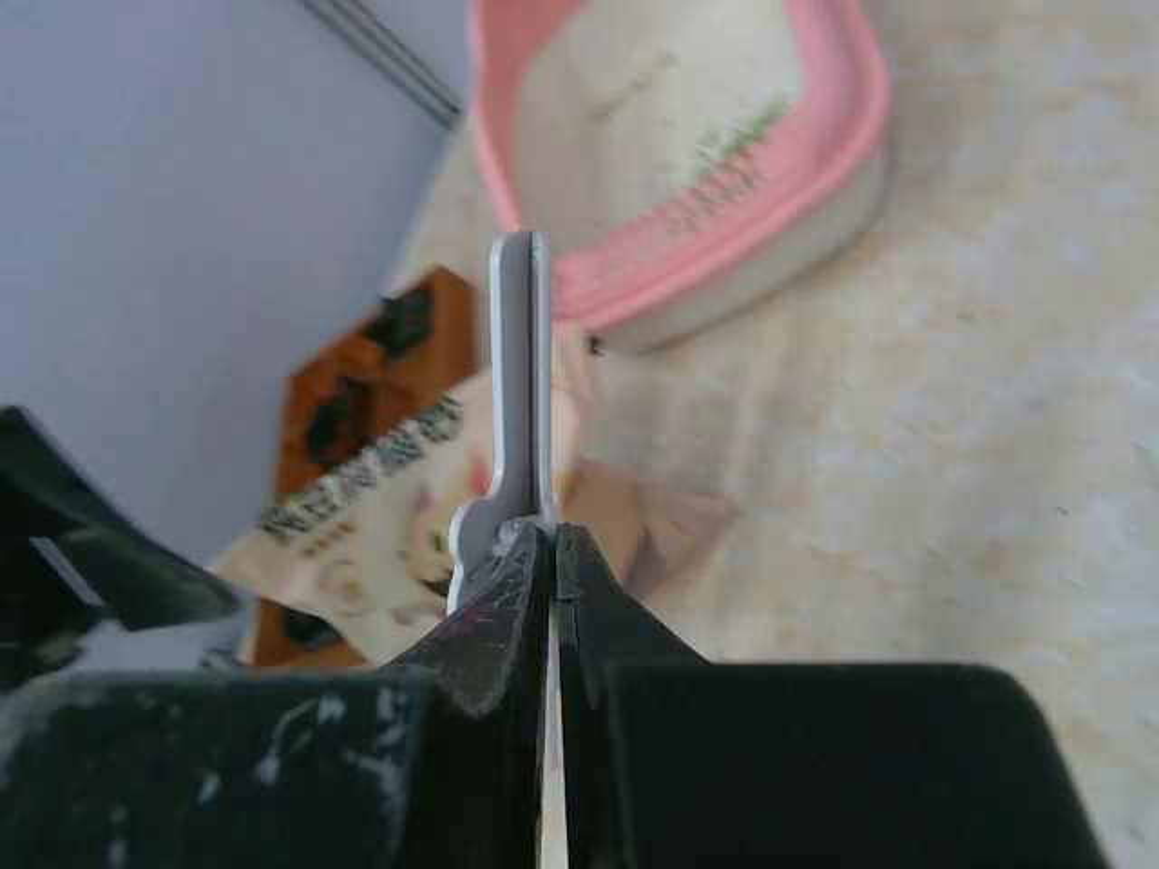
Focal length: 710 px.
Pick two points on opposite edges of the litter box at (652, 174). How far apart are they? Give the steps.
Actual size: about 27.7 cm
Edges: (484, 174), (886, 174)
Size in pixels = 886 - 484 = 402 px
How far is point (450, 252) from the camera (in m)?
0.776
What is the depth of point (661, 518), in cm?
41.8
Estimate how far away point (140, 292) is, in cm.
70.7
